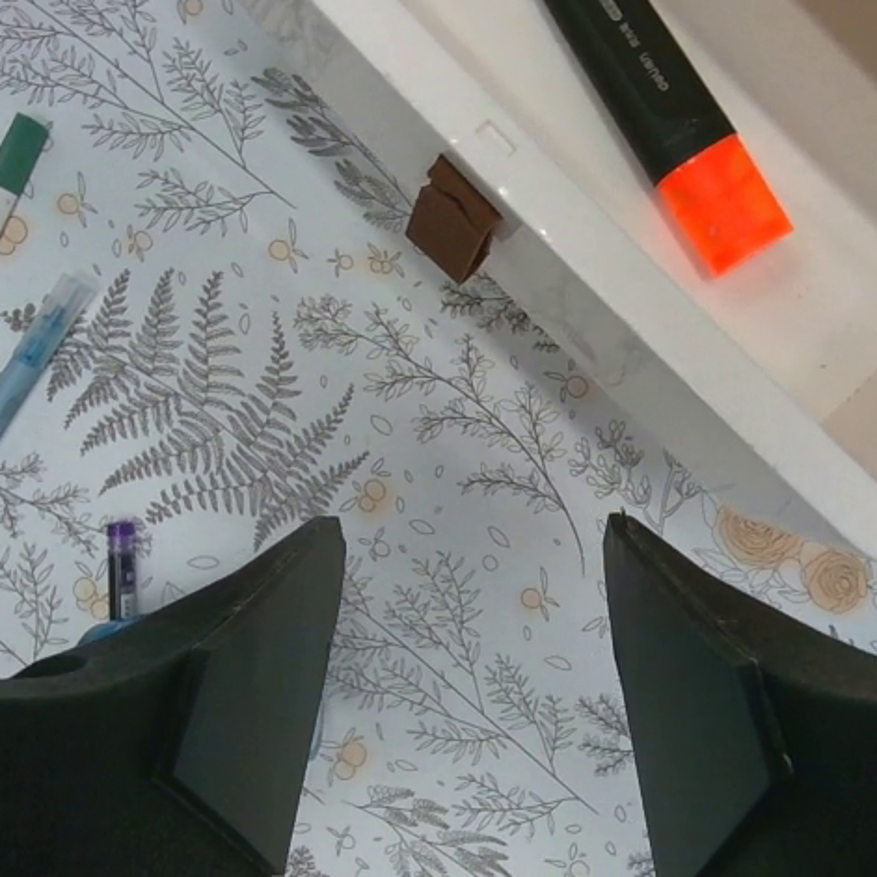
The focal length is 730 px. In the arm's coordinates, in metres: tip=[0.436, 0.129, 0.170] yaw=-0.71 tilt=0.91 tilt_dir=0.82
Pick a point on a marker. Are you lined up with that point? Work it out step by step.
Marker: pixel (8, 174)
Spot straight below the gripper: (459, 500)
Gap right in the picture ≈ -0.180 m
Gap up in the picture ≈ 0.129 m
Picture right, in the arm's axes = (cos(yaw), sin(yaw)) = (cos(-0.71), sin(-0.71)) = (0.758, -0.652)
Picture up, in the arm's axes = (-sin(yaw), cos(yaw)) = (0.652, 0.758)
Move = gap right × picture right + gap up × picture up = -0.180 × (0.758, -0.652) + 0.129 × (0.652, 0.758) = (-0.052, 0.215) m
Target = tip + move = (0.436, 0.129) + (-0.052, 0.215) = (0.384, 0.344) m
Distance to move = √((-0.052)² + 0.215²) = 0.221 m
Lined up (within 0.02 m)? 0.221 ≥ 0.02, so no
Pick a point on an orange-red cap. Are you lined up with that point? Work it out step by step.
Orange-red cap: pixel (721, 198)
Spot straight below the gripper: (459, 500)
Gap right in the picture ≈ 0.071 m
Gap up in the picture ≈ 0.089 m
Picture right, in the arm's axes = (cos(yaw), sin(yaw)) = (cos(-0.71), sin(-0.71)) = (0.758, -0.652)
Picture up, in the arm's axes = (-sin(yaw), cos(yaw)) = (0.652, 0.758)
Move = gap right × picture right + gap up × picture up = 0.071 × (0.758, -0.652) + 0.089 × (0.652, 0.758) = (0.112, 0.021) m
Target = tip + move = (0.436, 0.129) + (0.112, 0.021) = (0.548, 0.150) m
Distance to move = √(0.112² + 0.021²) = 0.114 m
Lined up (within 0.02 m)? 0.114 ≥ 0.02, so no
